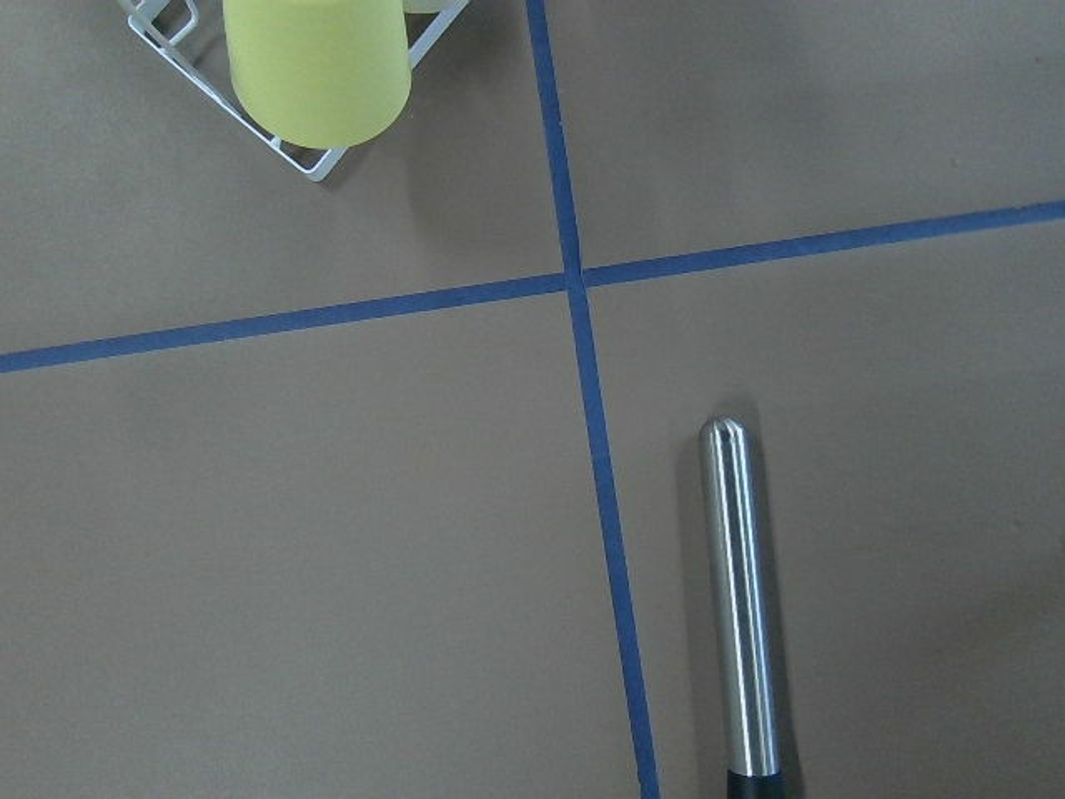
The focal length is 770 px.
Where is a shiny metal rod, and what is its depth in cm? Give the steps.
Position in the image: (726, 450)
Edge pixels: (716, 600), (762, 596)
Apparent size = √((762 − 716)² + (600 − 596)²) = 46 px
True size ≈ 2.3 cm
Depth = focal length × true size ÷ apparent size = 770 × 2.3 ÷ 46 = 38.5 cm
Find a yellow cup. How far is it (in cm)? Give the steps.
Position in the image: (320, 67)
Edge pixels: (232, 74), (410, 74)
Apparent size = 410 − 232 = 178 px
True size ≈ 7.0 cm
Depth = focal length × true size ÷ apparent size = 770 × 7.0 ÷ 178 = 30.3 cm
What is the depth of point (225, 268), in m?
0.41
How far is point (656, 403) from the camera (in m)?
0.40
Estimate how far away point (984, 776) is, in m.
0.39
